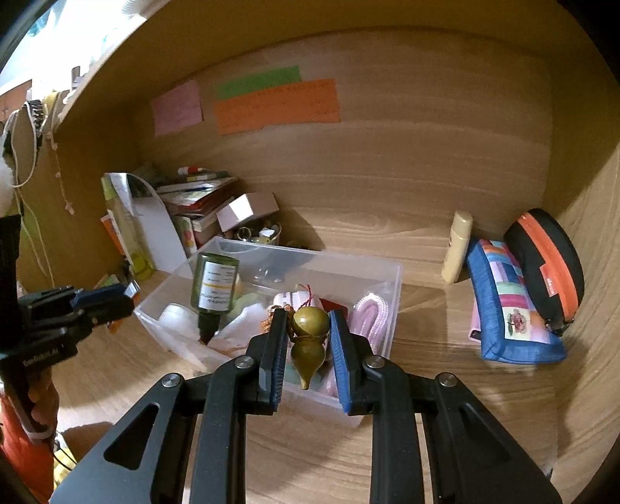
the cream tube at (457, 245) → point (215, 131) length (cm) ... 41.7
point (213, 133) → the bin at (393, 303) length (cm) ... 38.5
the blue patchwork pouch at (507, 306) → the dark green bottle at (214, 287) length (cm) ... 28.6
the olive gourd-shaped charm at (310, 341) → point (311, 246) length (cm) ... 31.1
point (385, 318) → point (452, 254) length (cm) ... 16.6
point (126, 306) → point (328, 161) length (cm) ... 30.6
